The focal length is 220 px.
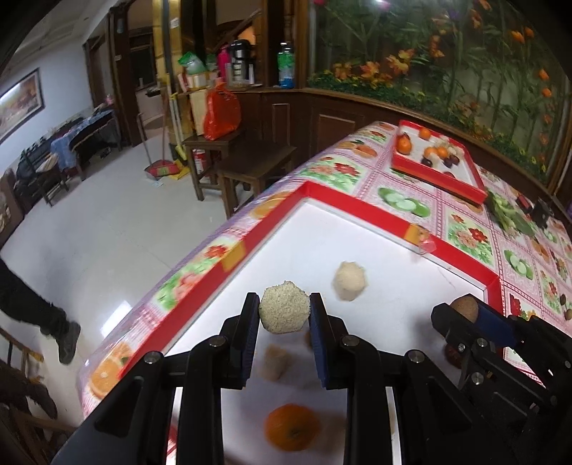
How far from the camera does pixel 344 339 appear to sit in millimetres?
78

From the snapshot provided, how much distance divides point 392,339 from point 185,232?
139.4cm

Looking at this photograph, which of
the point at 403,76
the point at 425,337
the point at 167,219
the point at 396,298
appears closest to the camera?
the point at 425,337

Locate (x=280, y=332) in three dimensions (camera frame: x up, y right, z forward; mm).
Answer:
(-50, -2, 116)

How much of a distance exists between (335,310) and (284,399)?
0.08 metres

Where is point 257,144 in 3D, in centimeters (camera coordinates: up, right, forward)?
(57.2, -15.0, 119.7)

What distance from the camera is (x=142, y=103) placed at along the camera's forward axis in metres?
2.90

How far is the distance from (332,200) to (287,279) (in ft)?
0.35

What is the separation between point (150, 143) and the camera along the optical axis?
8.372ft

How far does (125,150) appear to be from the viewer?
251.7cm

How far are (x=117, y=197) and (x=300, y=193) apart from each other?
216.2cm

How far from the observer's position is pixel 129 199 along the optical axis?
5.265 ft

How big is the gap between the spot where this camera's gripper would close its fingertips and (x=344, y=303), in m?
0.07

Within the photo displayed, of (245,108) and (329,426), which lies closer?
(329,426)

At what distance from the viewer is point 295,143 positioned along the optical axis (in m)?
1.36

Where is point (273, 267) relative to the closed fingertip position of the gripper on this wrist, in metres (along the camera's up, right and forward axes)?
(0.013, -0.009, 0.065)

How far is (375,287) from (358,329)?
0.04m

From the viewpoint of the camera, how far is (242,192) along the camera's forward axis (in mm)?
1547

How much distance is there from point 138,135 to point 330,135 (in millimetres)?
3000

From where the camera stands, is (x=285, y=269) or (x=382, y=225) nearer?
(x=285, y=269)

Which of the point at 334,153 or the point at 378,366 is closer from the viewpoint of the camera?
the point at 378,366

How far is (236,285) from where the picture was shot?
0.18 metres

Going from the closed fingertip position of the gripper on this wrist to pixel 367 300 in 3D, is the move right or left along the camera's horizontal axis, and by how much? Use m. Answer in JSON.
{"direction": "right", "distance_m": 0.071}

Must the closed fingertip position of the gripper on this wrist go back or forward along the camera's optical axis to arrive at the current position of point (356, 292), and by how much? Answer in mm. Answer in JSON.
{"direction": "forward", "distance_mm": 34}

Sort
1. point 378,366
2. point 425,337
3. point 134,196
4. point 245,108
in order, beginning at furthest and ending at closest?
point 134,196
point 245,108
point 425,337
point 378,366

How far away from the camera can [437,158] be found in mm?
344

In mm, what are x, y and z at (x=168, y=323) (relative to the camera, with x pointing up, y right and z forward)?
(-58, -81, 133)
